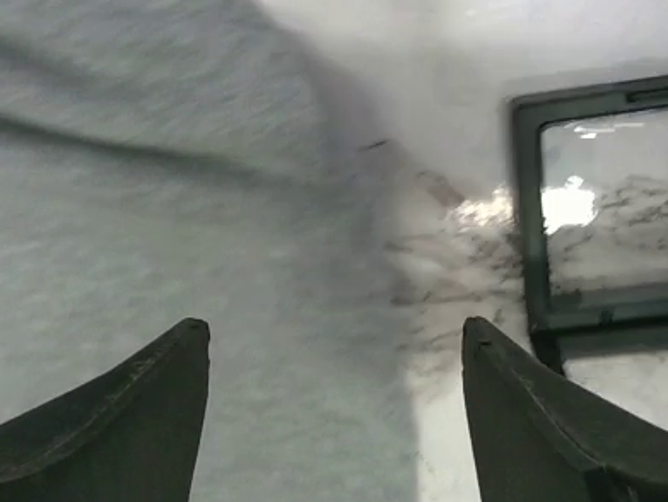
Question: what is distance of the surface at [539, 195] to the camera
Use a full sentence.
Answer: The surface at [539, 195] sits 18.3 centimeters from the camera.

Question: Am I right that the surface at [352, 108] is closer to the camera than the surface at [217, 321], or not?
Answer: yes

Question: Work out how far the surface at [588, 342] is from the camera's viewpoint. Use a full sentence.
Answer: The surface at [588, 342] sits 19.6 centimeters from the camera.

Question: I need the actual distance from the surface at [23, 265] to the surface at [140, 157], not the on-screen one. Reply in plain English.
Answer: Straight-line distance, the surface at [23, 265] to the surface at [140, 157]: 5.2 centimeters.

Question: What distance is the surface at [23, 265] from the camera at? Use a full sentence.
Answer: In camera coordinates, the surface at [23, 265] has a depth of 20.9 centimeters.

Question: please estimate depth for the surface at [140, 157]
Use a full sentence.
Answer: From where the picture was taken, the surface at [140, 157] is about 19.5 centimeters away.

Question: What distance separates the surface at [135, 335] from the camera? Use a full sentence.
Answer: The surface at [135, 335] is at a depth of 21.8 centimeters.

